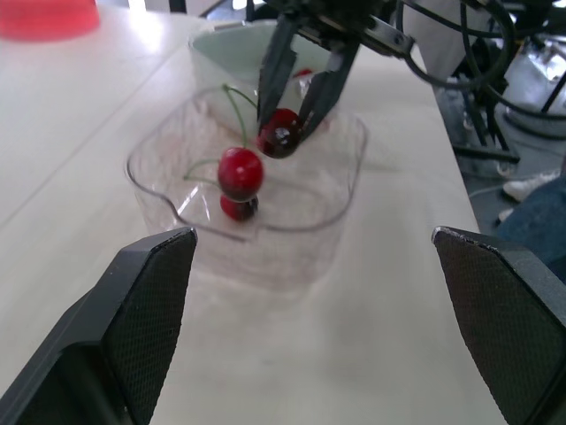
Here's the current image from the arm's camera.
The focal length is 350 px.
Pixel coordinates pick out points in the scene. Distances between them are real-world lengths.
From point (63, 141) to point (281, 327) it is 0.30 m.
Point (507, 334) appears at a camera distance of 0.07 m.
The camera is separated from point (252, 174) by 0.25 m.
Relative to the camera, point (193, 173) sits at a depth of 0.32 m.
